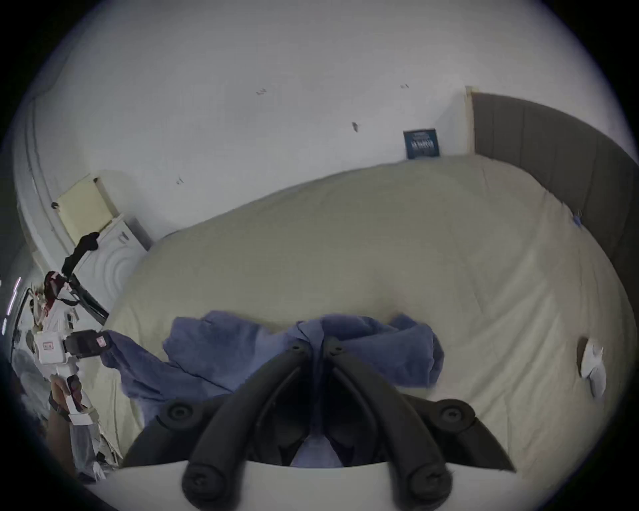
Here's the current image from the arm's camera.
**Give me the depth of the spot at (x=308, y=293). No need to be exact.**
14 inches

**Distance of the spot at (x=354, y=158) from the lens? No need to be exact.**
31 inches

**Could you check which is nearer to the camera, the spot at (x=170, y=324) or the spot at (x=240, y=202)?**
the spot at (x=170, y=324)

**When you look at this photo, can you tell me which of the two, the spot at (x=246, y=176) or the spot at (x=401, y=307), is positioned farther away from the camera that took it?**
the spot at (x=246, y=176)

**Let me know the depth of the spot at (x=199, y=305). No need to be exact.**
16 inches

**How far apart are the spot at (x=308, y=293) and the spot at (x=354, y=158) in real space, point to point? No need to be exact.**
28 inches

